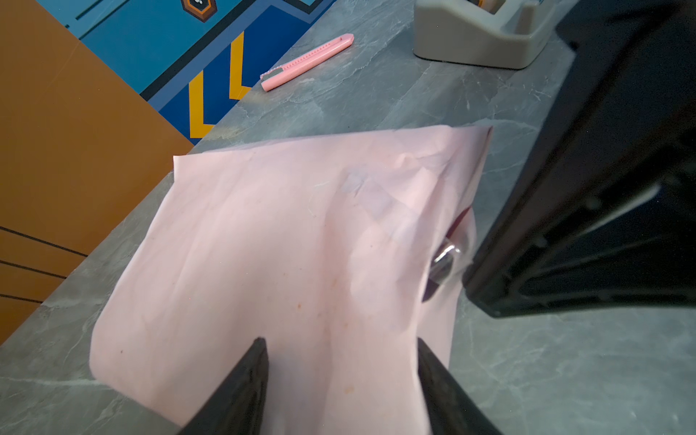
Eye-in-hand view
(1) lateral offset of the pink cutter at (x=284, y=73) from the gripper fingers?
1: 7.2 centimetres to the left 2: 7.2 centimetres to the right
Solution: 1
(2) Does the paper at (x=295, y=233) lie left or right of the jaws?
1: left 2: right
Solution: 1
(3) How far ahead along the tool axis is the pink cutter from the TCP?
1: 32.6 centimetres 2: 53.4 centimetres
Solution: 1
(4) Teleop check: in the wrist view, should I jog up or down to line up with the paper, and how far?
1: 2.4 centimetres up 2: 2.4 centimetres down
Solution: 1
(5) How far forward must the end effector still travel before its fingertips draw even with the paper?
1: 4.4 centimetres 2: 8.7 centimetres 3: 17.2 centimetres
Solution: 1
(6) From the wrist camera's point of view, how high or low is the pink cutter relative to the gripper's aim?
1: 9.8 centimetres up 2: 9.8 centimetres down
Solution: 1
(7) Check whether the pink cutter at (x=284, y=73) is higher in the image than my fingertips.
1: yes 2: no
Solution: 1
